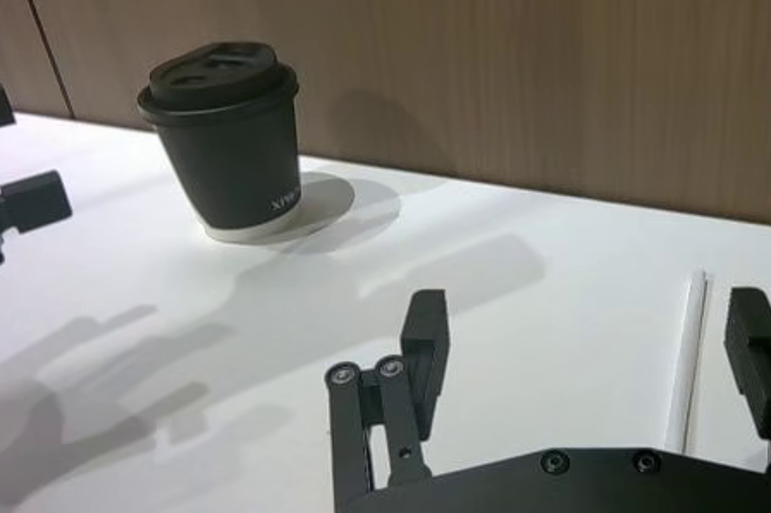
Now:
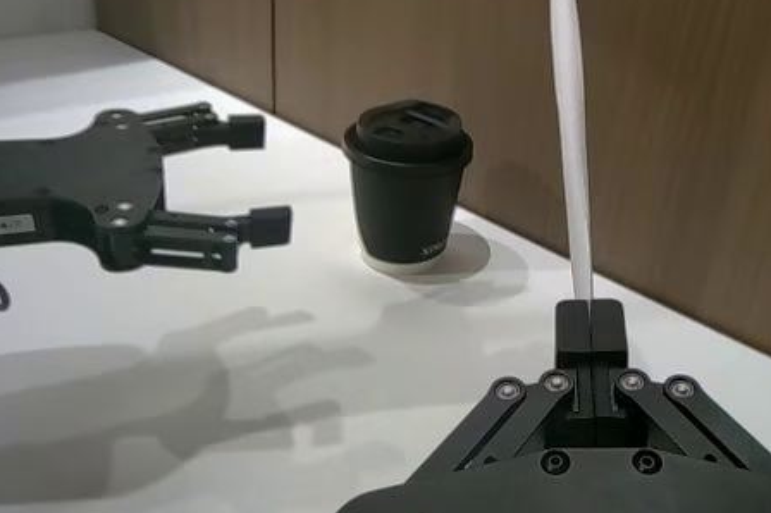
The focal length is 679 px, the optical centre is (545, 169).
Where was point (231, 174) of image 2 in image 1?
hidden
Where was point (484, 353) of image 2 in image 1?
[360, 296]
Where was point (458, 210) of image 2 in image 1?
[308, 159]
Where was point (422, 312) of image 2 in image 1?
[284, 267]
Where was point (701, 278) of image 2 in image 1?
[578, 153]
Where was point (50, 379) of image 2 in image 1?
out of view
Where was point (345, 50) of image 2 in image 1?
[130, 21]
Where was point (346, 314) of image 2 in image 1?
[195, 293]
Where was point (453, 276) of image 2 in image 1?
[315, 225]
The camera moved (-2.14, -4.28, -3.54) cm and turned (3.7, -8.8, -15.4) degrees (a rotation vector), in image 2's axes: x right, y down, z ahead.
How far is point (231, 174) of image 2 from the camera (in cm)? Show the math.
Match in image 1: hidden, so can't triangulate
Depth: about 53.2 cm
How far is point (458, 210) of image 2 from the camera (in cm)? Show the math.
Match in image 1: (308, 159)
Lens distortion: small
Corrected for the turn = (308, 159) rotated by (-3.7, 8.8, 15.4) degrees = (424, 155)
Parallax in y = 155 - 210 = -55 px
Pixels from centre = 155 - 169 = -14 px
Depth = (focal length * move down - pixels from centre * move ahead) / parallax = (679 * (-4.28) - (-14) * (-3.54)) / (-55) = (-2906.12 - 49.56) / (-55) = -2955.68 / (-55) = 53.7 cm
